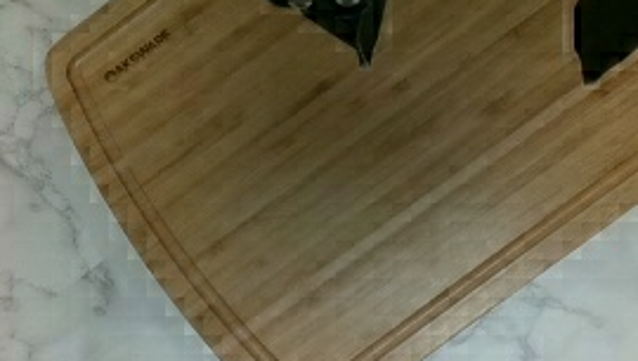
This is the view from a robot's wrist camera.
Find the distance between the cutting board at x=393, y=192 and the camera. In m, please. 0.446 m or so.
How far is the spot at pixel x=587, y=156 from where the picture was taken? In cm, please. 44.2 cm from the camera.
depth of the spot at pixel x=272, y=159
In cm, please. Estimated at 45.4 cm.
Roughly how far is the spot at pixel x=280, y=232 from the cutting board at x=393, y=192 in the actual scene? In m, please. ~0.074 m
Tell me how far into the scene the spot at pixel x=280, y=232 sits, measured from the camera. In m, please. It's 0.447 m away.
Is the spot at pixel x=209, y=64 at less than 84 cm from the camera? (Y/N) Y.
